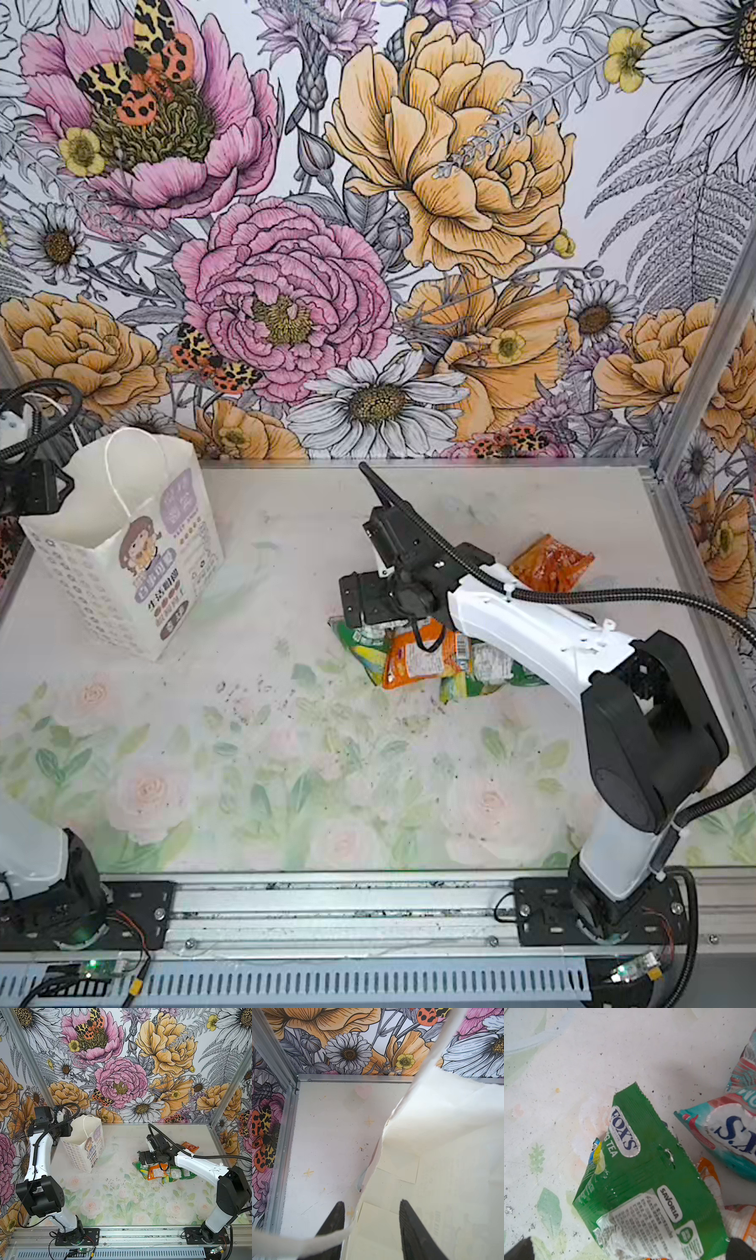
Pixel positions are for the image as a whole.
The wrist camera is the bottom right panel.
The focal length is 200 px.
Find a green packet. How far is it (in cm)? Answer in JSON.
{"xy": [644, 1169], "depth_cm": 13.1}
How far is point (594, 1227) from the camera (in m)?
0.151
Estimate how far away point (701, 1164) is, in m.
0.183
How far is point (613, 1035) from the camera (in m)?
0.245
